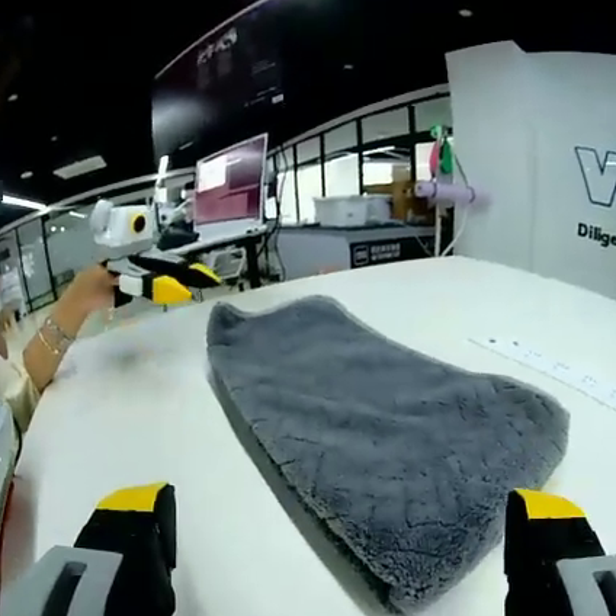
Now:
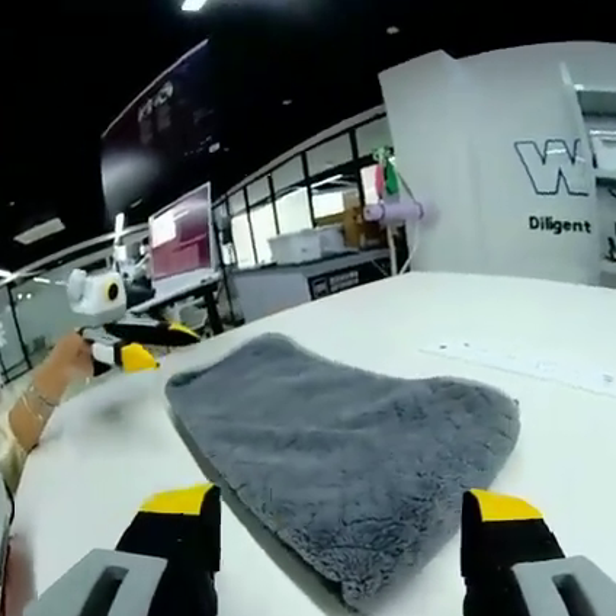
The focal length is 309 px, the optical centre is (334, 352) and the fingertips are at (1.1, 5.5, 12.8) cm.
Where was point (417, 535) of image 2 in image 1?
[476, 544]
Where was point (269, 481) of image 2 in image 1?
[321, 463]
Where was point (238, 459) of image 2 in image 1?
[288, 433]
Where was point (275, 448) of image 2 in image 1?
[327, 425]
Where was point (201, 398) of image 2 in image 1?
[244, 357]
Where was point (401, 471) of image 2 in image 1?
[466, 473]
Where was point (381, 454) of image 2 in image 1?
[442, 449]
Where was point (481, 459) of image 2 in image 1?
[538, 471]
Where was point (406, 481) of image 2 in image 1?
[471, 485]
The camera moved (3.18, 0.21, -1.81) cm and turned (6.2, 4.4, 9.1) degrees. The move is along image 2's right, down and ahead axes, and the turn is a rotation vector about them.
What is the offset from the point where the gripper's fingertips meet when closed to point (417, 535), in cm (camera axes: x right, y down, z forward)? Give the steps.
Same point in image 1: (476, 544)
Lens distortion: too large to triangulate
Estimated depth ≈ 12.5 cm
Right of the camera ≈ 4.0 cm
Down from the camera ≈ 8.7 cm
Offset = (right, down, depth) - fingertips = (4.0, 8.7, 12.5) - (1.1, 5.5, 12.8) = (2.9, 3.2, -0.3) cm
Is that point where the fingertips would close? no
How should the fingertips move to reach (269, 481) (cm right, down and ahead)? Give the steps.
Same point in image 1: (321, 463)
Lens distortion: too large to triangulate
Estimated depth ≈ 17.5 cm
Right of the camera ≈ -4.0 cm
Down from the camera ≈ 7.9 cm
Offset = (right, down, depth) - fingertips = (-4.0, 7.9, 17.5) - (1.1, 5.5, 12.8) = (-5.1, 2.4, 4.7) cm
Is that point where the fingertips would close? no
